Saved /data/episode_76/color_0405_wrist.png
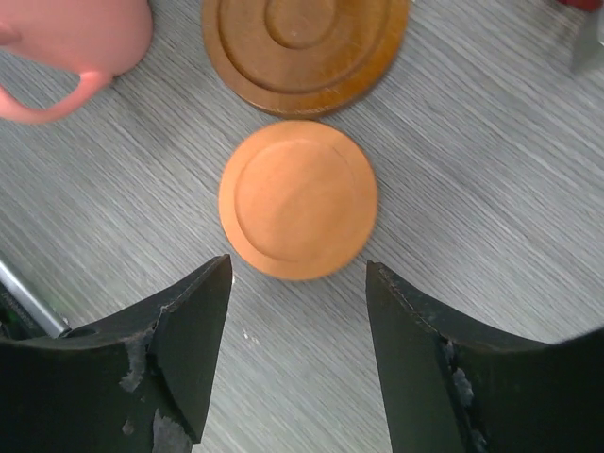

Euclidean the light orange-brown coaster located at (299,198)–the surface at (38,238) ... 17.9 cm
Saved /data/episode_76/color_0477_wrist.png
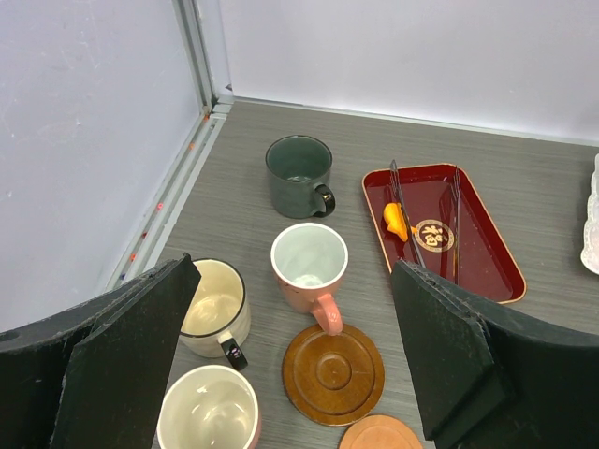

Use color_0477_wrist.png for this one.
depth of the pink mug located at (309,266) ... 45.2 cm
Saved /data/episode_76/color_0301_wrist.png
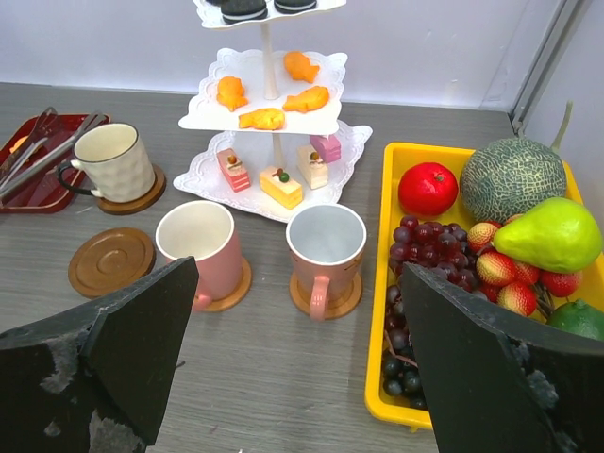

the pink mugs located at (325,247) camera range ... 44.3 cm
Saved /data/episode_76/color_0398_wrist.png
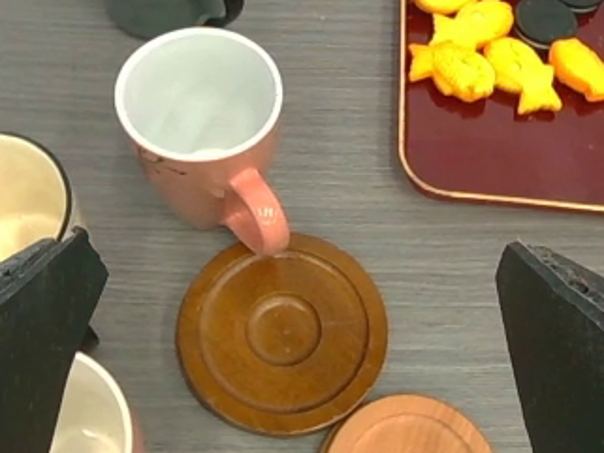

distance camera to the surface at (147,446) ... 38.2 cm
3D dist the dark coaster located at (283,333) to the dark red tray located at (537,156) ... 20.4 cm
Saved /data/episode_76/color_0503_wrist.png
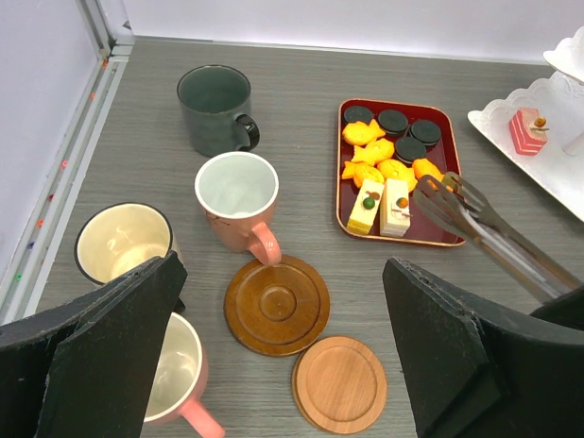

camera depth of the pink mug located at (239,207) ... 43.7 cm
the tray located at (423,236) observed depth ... 46.2 cm
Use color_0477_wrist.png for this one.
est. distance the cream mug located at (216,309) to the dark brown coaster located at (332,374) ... 15.6 cm
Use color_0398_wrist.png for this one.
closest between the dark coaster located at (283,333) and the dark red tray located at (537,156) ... The dark coaster
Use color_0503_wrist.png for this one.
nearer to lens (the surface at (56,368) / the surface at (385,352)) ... The surface at (56,368)
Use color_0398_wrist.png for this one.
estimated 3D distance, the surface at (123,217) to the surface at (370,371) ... 16.9 cm
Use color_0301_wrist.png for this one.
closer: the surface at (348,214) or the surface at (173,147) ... The surface at (348,214)
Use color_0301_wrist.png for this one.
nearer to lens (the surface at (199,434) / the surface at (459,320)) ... The surface at (459,320)
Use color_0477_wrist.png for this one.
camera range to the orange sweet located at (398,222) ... 51.1 cm
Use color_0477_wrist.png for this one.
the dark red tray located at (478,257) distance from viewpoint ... 49.9 cm
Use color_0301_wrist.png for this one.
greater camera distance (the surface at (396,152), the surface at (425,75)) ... The surface at (425,75)
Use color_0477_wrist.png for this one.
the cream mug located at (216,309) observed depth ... 44.2 cm
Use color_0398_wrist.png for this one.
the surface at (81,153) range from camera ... 45.6 cm
